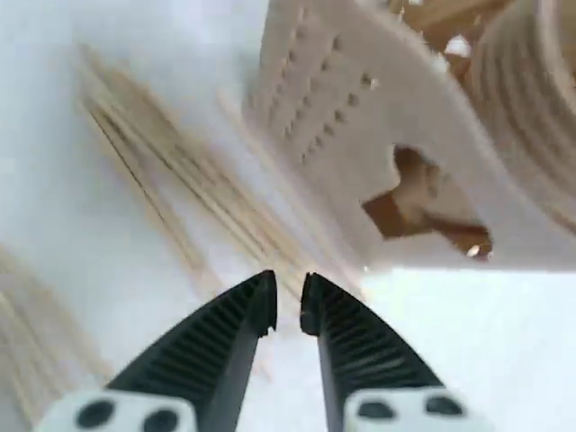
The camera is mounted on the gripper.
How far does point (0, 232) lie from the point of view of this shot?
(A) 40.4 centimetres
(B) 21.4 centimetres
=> B
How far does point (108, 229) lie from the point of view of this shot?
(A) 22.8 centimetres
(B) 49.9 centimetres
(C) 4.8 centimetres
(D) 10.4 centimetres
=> A
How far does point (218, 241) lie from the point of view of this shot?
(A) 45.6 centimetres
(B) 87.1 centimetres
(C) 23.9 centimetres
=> C
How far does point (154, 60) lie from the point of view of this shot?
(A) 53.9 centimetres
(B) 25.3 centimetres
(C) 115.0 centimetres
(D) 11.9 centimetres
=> B
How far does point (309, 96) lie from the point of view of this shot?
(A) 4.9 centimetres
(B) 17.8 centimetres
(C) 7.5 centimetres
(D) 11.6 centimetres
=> B
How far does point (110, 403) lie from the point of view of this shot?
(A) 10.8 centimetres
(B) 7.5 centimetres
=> B
